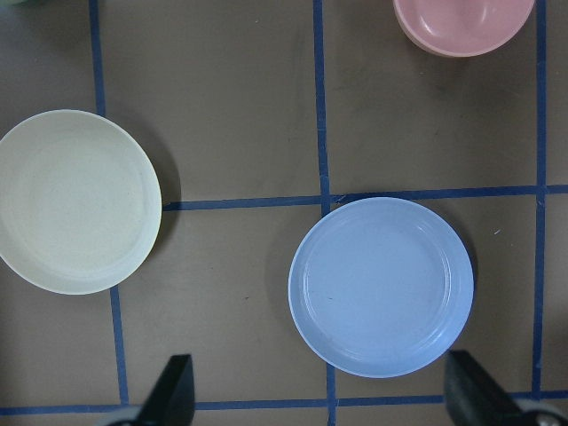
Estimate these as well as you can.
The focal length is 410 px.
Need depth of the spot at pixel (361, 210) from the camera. approximately 17.8 in
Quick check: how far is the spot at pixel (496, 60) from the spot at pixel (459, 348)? approximately 12.8 in
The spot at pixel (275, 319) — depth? approximately 18.9 in
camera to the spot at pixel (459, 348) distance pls approximately 18.8 in
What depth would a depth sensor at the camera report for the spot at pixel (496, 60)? approximately 17.6 in
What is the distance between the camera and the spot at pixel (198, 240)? approximately 18.6 in
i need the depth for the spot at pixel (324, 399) approximately 19.2 in
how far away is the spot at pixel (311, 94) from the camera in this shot approximately 18.0 in
